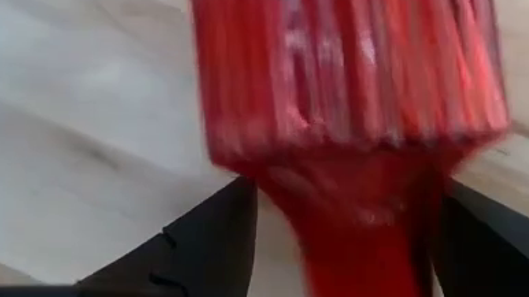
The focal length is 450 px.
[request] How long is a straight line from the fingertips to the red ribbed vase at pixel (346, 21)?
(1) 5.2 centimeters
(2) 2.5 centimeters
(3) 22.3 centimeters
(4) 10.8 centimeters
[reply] 1
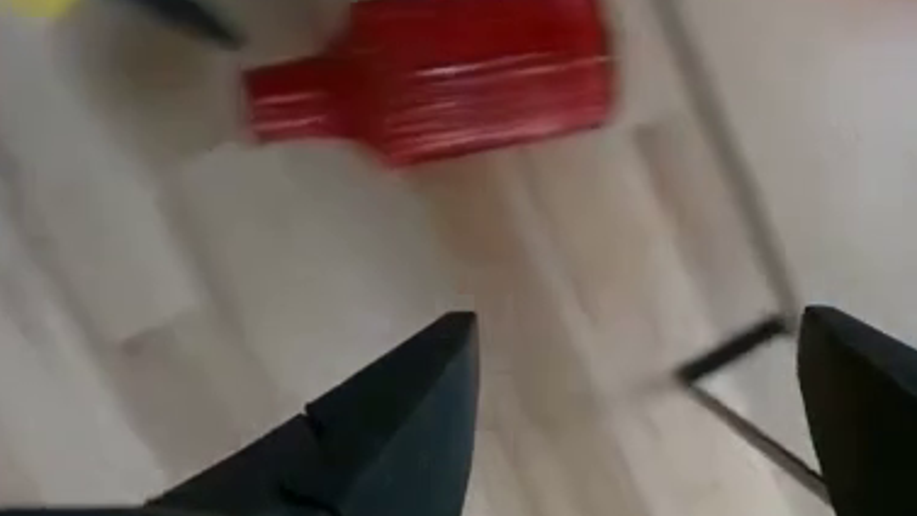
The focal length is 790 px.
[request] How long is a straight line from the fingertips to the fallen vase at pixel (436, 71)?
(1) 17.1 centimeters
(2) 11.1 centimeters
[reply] 1
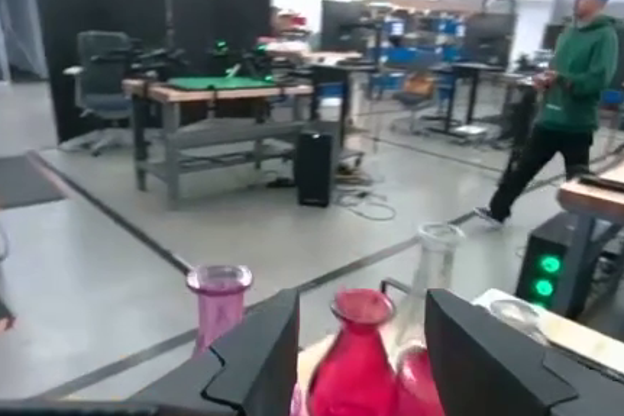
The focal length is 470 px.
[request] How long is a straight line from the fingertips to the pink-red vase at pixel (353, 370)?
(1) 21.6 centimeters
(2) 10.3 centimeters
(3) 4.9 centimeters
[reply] 1
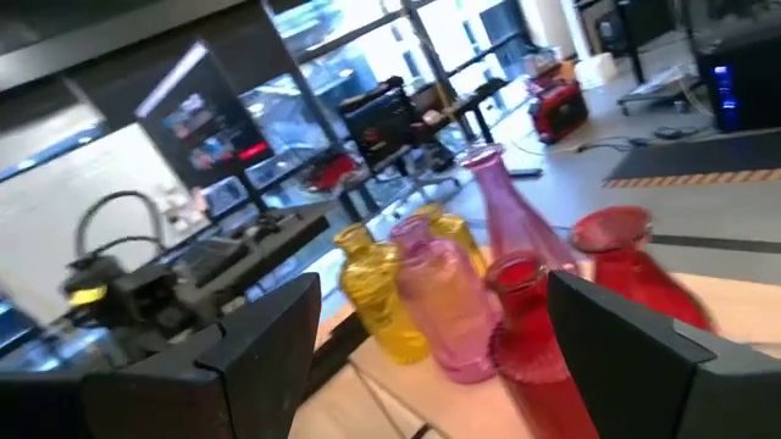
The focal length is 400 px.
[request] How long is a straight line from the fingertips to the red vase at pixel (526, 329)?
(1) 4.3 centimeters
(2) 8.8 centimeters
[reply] 2
